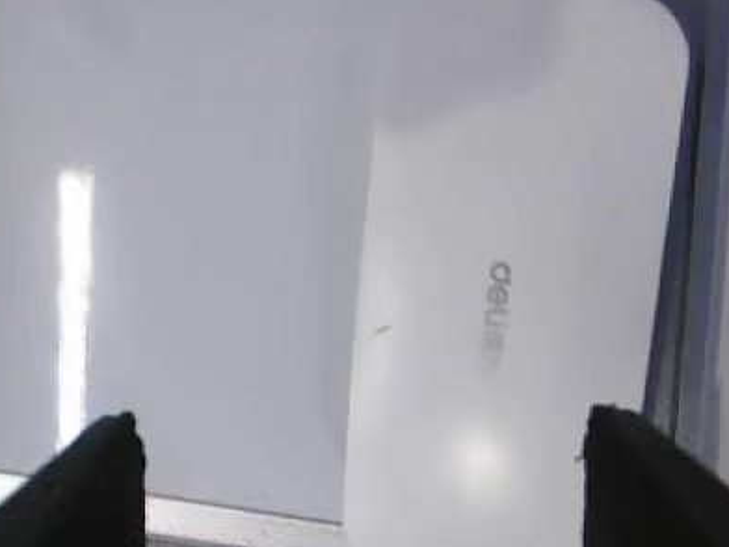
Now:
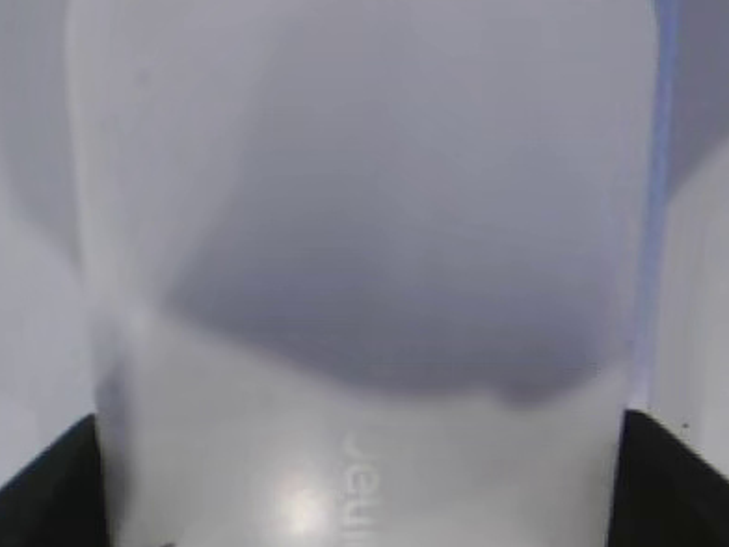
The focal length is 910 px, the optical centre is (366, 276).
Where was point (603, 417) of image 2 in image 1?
[643, 282]
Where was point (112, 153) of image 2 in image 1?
[397, 103]
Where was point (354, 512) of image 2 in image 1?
[493, 317]
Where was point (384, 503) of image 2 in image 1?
[507, 317]
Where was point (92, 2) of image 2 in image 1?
[402, 32]
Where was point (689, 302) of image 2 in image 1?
out of view
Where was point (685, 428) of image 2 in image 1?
out of view
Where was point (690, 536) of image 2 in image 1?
on the gripper
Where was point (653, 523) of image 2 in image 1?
on the gripper
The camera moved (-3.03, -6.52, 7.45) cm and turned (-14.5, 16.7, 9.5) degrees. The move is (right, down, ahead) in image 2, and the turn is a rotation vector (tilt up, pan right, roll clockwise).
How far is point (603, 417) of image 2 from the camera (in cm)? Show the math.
Match in image 1: (643, 282)
Lens distortion: small
With the camera's turn undone = (643, 282) rotated by (14.5, -16.7, -9.5) degrees = (352, 27)
Disparity in y = 27 - 417 = -390 px
Pixels from centre = 27 - 276 = -249 px
Depth = (focal length * move down - pixels from centre * move ahead) / disparity = (910 * (-6.52) - (-249) * 7.45) / (-390) = (-5933.2 - (-1855.05)) / (-390) = -4078.15 / (-390) = 10.5 cm
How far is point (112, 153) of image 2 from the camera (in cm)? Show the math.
Match in image 1: (397, 103)
Lens distortion: small
With the camera's turn undone = (397, 103) rotated by (14.5, -16.7, -9.5) degrees = (62, -146)
Disparity in y = -146 - 153 = -299 px
Pixels from centre = -146 - 276 = -422 px
Depth = (focal length * move down - pixels from centre * move ahead) / disparity = (910 * (-6.52) - (-422) * 7.45) / (-299) = (-5933.2 - (-3143.9)) / (-299) = -2789.3 / (-299) = 9.3 cm
